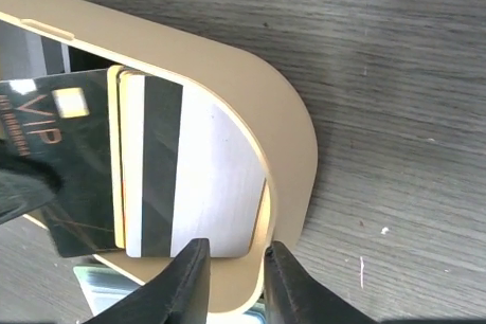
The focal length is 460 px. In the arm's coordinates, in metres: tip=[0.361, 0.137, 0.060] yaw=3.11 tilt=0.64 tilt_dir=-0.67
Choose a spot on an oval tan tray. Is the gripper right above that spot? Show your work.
Oval tan tray: at (165, 58)
Where the gripper would land: (297, 187)
Offset right in the picture ≈ -0.031 m
Offset up in the picture ≈ 0.056 m
Picture right, in the arm's axes = (cos(yaw), sin(yaw)) = (cos(3.11), sin(3.11)) = (-1.000, 0.032)
Picture up, in the arm's axes = (-sin(yaw), cos(yaw)) = (-0.032, -1.000)
Move = offset right × picture right + offset up × picture up = -0.031 × (-1.000, 0.032) + 0.056 × (-0.032, -1.000) = (0.029, -0.057) m
Goal = tip + move = (0.361, 0.137) + (0.029, -0.057) = (0.390, 0.080) m
Distance to move = √(0.029² + (-0.057)²) = 0.064 m
Lined up (within 0.02 m)? 0.064 ≥ 0.02, so no
